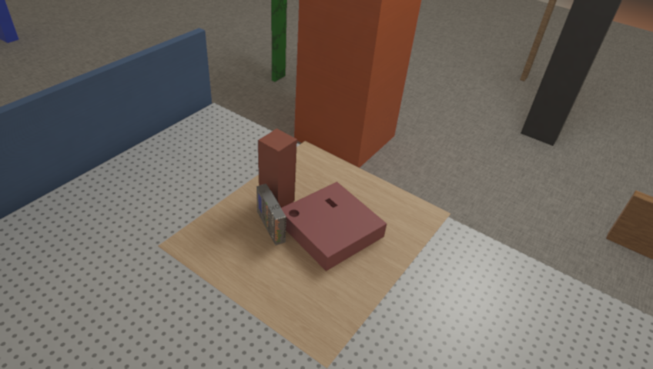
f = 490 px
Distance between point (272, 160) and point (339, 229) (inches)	6.9
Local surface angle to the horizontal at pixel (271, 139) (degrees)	0
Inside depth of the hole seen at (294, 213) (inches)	0.4
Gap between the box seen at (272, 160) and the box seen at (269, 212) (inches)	0.2
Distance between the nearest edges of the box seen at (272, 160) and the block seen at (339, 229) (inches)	0.8
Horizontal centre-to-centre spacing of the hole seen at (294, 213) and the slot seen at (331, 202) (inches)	3.0
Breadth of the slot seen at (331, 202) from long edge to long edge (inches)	0.5
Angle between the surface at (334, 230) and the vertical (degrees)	90
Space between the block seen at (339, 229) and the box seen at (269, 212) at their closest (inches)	0.3
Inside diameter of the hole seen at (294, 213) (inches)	0.8
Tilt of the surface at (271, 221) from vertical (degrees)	1
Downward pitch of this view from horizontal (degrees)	41
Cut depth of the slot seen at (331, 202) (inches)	0.6
